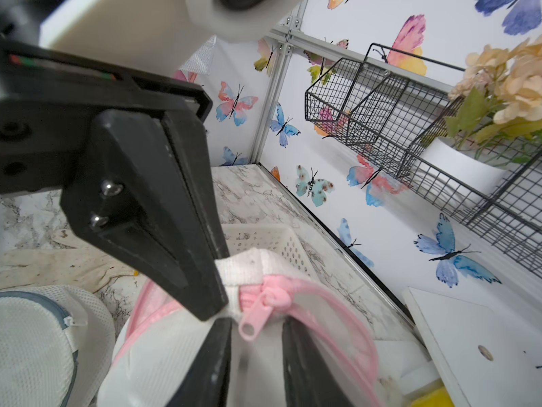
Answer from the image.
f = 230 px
How much is the distance from point (457, 141) to point (360, 102)? [meters] Leave out the unit. -> 0.249
Of point (360, 102) and point (135, 119), which is a longer way from the camera? -> point (360, 102)
which is nearer, point (196, 231) or point (293, 180) -> point (196, 231)
depth from camera for the pink zipper near (266, 296)
[meters] Leave out the unit. -> 0.086
What's the camera depth reading for point (457, 141)? [meters] Leave out the unit. -> 0.330
Quick one: depth of point (161, 187)? [meters] Leave out the unit. -> 0.073
i need the depth for point (182, 363)
[meters] Leave out the unit. -> 0.090
